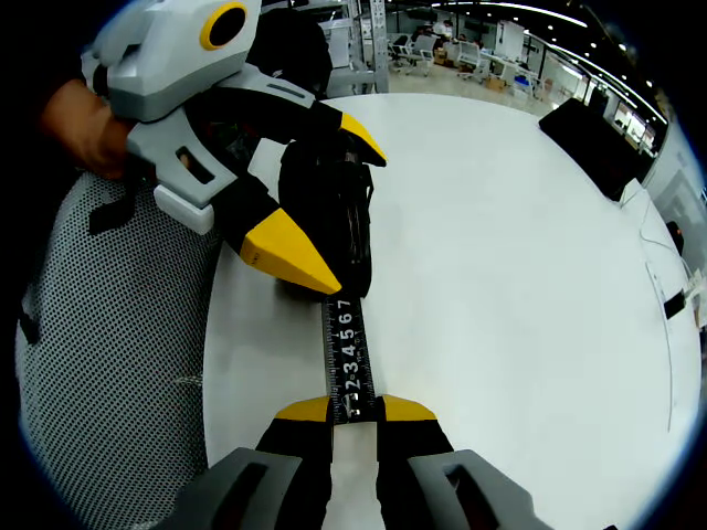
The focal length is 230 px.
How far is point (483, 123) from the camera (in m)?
0.277
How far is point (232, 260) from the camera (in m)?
0.181
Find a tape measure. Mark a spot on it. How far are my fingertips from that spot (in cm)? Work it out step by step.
Where the fingertips would meet: at (362, 386), depth ≈ 12.5 cm
Tape measure: at (349, 378), depth ≈ 11.2 cm
Ahead = object depth − fingertip depth = 11.2 − 12.5 = -1.3 cm
Right of the fingertips ≈ -0.7 cm
Down from the fingertips ≈ -1.2 cm
Straight-line distance = √(ahead² + right² + down²) = √((-1.3)² + (-0.7)² + (-1.2)²) = 1.9 cm
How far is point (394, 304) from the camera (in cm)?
15.2
